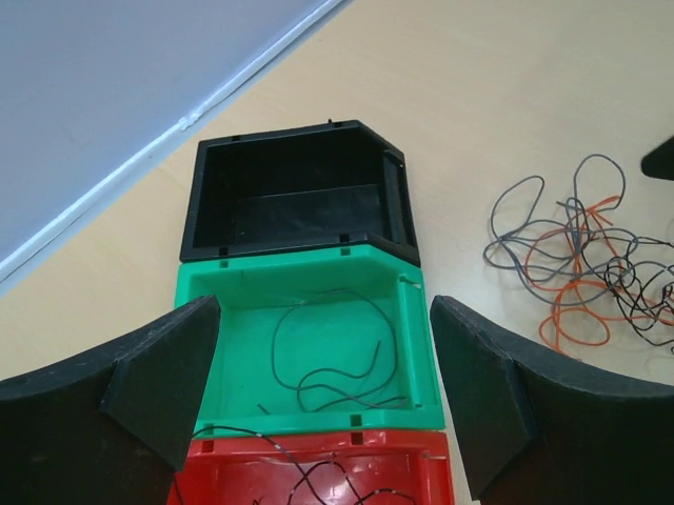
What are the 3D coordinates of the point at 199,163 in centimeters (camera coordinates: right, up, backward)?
(-11.7, 7.9, -34.3)

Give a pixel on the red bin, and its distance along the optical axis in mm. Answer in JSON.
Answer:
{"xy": [421, 479], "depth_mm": 251}

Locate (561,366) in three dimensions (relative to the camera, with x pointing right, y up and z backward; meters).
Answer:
(0.044, -0.021, -0.081)

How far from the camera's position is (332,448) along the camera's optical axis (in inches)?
9.14

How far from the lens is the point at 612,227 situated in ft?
1.165

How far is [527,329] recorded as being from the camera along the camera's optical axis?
12.79 inches

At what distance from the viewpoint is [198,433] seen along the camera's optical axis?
243 millimetres

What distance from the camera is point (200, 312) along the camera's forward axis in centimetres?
13.3

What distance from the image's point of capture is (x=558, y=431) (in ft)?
0.214

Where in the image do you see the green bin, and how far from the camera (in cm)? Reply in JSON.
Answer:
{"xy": [242, 289], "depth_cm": 32.1}

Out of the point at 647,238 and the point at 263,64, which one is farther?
the point at 263,64

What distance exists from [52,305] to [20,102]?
18.5 cm

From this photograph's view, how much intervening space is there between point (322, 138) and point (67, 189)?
0.287 meters

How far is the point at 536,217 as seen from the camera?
36.9 cm

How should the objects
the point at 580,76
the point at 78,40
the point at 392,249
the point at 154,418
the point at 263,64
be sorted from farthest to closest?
the point at 263,64 > the point at 580,76 > the point at 78,40 > the point at 392,249 > the point at 154,418

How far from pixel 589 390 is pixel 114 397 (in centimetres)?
8.7

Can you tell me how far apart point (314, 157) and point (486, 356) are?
0.301m

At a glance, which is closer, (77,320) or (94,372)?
(94,372)

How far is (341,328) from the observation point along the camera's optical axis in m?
0.341
